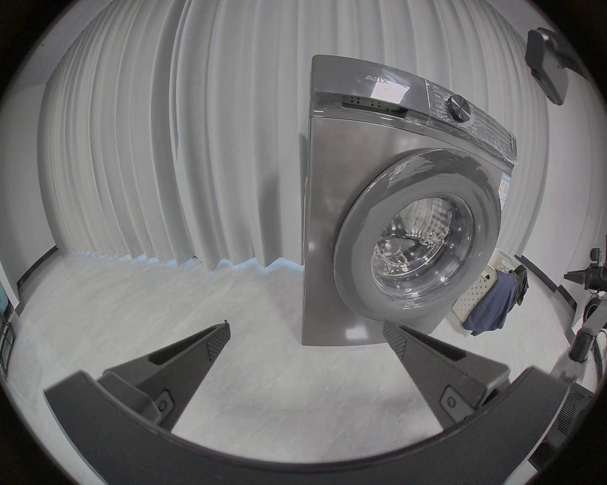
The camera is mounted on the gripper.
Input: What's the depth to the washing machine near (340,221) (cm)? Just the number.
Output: 32.5
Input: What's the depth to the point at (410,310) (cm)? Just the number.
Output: 42.5
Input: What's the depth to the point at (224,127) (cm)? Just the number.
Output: 64.5
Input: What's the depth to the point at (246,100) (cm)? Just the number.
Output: 58.2
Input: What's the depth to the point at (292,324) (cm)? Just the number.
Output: 67.8
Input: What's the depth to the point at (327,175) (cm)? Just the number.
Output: 28.5
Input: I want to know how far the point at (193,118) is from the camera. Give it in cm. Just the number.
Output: 60.3
